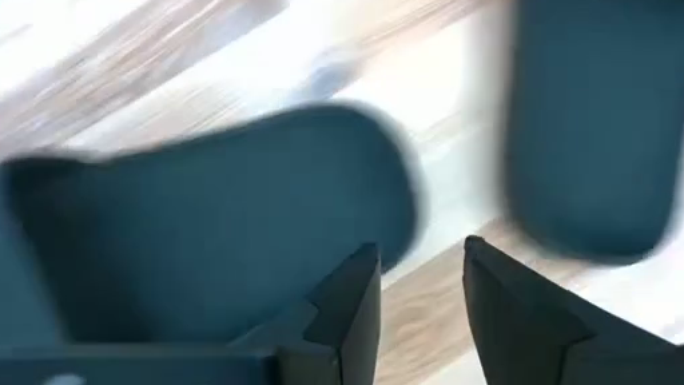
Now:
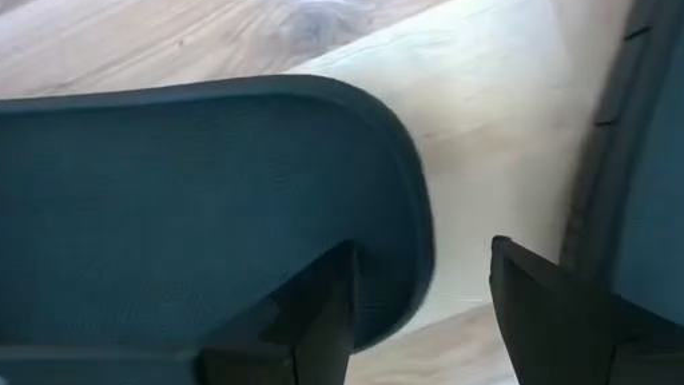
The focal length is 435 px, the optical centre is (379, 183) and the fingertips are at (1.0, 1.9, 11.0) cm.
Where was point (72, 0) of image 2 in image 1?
[177, 86]
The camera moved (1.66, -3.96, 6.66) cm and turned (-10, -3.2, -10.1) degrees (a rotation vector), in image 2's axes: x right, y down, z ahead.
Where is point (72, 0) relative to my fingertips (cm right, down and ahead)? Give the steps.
Same point in image 1: (177, 86)
Lens distortion: small
With the camera's turn undone = (177, 86) rotated by (10, 3.2, 10.1) degrees = (222, -28)
Disparity in x = 222 − 72 = 150 px
Pixels from centre = 222 − 379 = -157 px
Depth = (focal length × move right − pixels from centre × move ahead) ÷ disparity = (435 × 1.66 − (-157) × 6.66) ÷ 150 = (722.1 − (-1045.62)) ÷ 150 = 1767.72 ÷ 150 = 11.8 cm
Right of the camera ≈ -8.5 cm
Down from the camera ≈ -5.0 cm
Offset = (right, down, depth) − fingertips = (-8.5, -5.0, 11.8) − (1.0, 1.9, 11.0) = (-9.5, -6.9, 0.8) cm
Would the fingertips close on that exact spot? no
